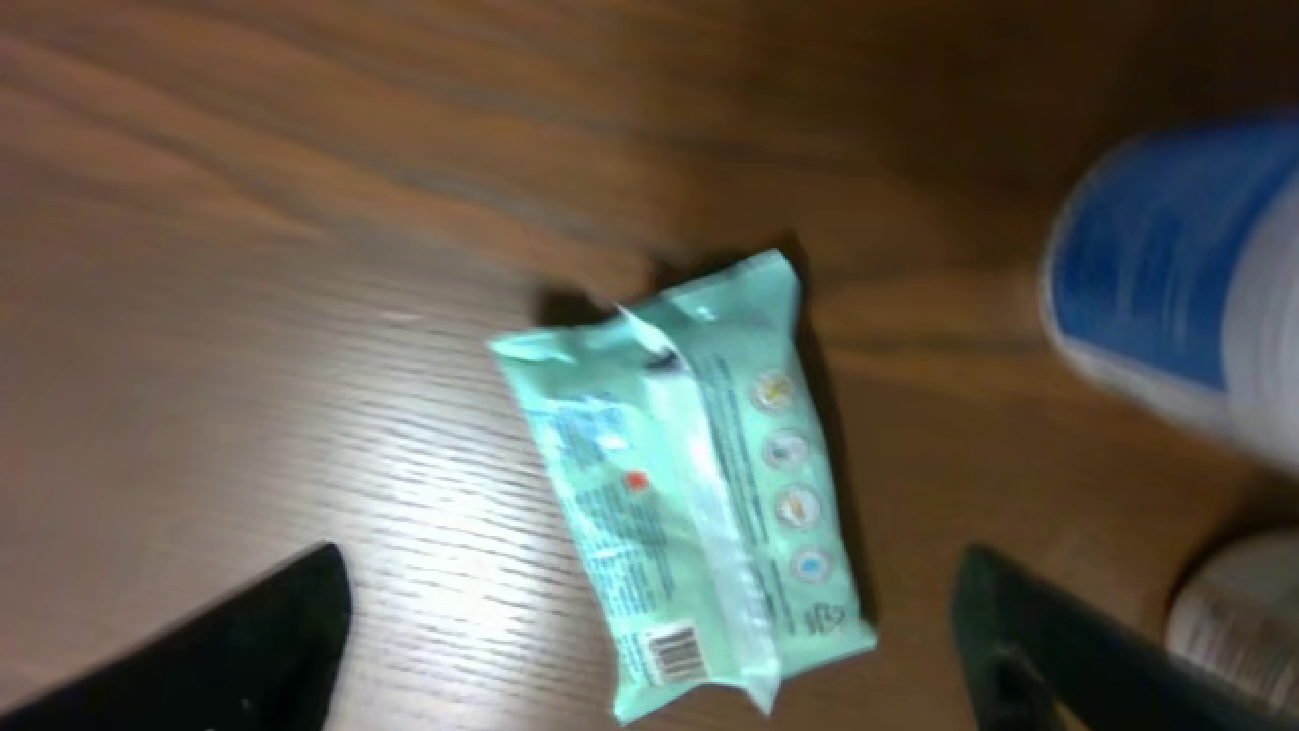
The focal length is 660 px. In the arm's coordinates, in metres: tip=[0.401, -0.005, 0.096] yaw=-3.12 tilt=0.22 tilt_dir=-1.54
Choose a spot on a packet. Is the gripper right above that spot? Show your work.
Packet: at (660, 392)
Spot straight below the gripper: (645, 435)
Error right in the image: about 0.003 m
Error up in the image: about 0.012 m
Image right, in the arm's axes = (cos(yaw), sin(yaw)) = (cos(-3.12), sin(-3.12)) = (-1.000, -0.022)
Image up, in the arm's axes = (-sin(yaw), cos(yaw)) = (0.022, -1.000)
Move = error right * image right + error up * image up = 0.003 * (-1.000, -0.022) + 0.012 * (0.022, -1.000) = (-0.003, -0.012) m
New position = tip + move = (0.401, -0.005) + (-0.003, -0.012) = (0.398, -0.017) m
Length of the move = sqrt((-0.003)^2 + (-0.012)^2) = 0.012 m
Lined up (within 0.02 m)? 0.012 < 0.02, so yes
